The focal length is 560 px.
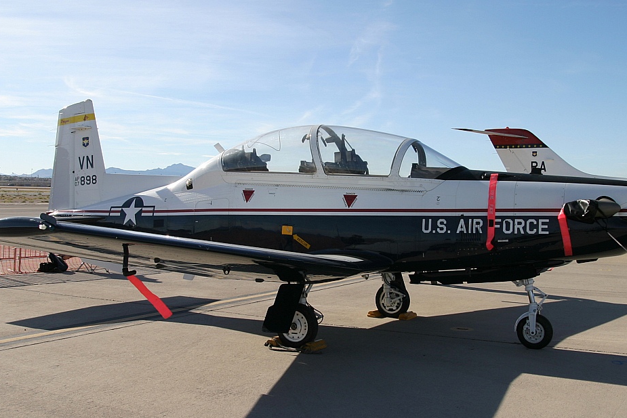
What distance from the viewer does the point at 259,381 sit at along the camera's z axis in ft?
17.0

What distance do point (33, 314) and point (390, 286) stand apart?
5.06m

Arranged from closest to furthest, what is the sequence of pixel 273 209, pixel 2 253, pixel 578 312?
pixel 273 209 < pixel 578 312 < pixel 2 253

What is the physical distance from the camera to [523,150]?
1712cm

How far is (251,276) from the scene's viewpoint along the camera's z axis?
6.42m

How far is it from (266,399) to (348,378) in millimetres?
909

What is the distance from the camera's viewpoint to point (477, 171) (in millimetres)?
6122

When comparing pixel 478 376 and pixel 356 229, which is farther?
pixel 356 229

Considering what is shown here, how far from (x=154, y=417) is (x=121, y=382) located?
98cm

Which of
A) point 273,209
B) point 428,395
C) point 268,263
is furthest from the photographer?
point 273,209

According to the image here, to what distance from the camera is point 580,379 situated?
508 centimetres

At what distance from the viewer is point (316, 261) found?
5.53 m

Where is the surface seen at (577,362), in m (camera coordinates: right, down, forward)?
(2.68, 1.56, 5.62)

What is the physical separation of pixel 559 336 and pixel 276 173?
398 centimetres

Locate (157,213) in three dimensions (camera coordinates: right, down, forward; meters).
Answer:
(-2.04, 0.06, 7.47)

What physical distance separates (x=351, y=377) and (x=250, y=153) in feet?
9.76

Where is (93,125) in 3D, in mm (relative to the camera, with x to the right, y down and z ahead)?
(-3622, -1374, 9474)

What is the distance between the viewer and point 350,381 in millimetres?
5157

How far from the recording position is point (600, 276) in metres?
12.5

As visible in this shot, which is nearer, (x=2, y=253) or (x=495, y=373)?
(x=495, y=373)

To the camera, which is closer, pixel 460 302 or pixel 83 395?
pixel 83 395

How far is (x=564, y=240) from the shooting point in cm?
549

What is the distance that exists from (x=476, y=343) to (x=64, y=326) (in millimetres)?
5124
